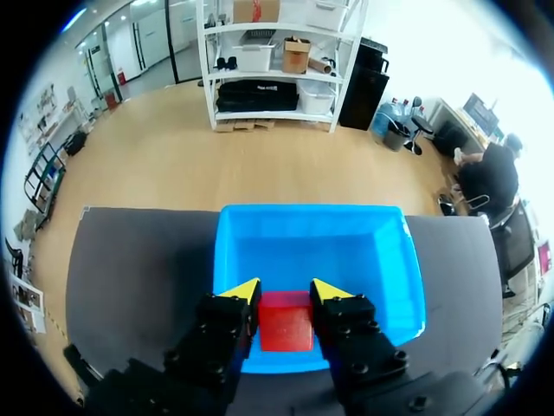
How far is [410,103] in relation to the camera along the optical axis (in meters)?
1.392

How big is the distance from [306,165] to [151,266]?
1226 mm

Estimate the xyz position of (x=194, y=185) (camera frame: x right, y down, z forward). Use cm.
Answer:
(-63.3, -18.8, 115.0)

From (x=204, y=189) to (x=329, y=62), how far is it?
56.64 inches

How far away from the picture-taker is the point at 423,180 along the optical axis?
1.403m

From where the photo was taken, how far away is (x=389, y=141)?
149.9 centimetres

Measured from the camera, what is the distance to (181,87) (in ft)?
6.571

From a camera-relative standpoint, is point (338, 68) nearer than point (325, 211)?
No

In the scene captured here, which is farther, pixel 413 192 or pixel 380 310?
pixel 413 192

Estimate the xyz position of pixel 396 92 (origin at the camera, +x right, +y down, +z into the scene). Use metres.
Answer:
(1.169, -1.263, 1.348)

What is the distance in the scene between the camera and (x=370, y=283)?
0.223m

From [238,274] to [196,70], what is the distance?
10.433 ft

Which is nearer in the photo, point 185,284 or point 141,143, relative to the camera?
point 185,284

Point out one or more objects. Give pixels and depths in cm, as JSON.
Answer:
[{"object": "blue plastic box", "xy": [346, 251], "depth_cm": 24.5}, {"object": "red cube", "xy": [286, 320], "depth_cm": 8.5}]

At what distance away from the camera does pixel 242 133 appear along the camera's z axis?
1.453m

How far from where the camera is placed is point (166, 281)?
20.5 cm

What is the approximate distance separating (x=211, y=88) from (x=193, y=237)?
1.487m

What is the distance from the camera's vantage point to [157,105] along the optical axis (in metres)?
1.707
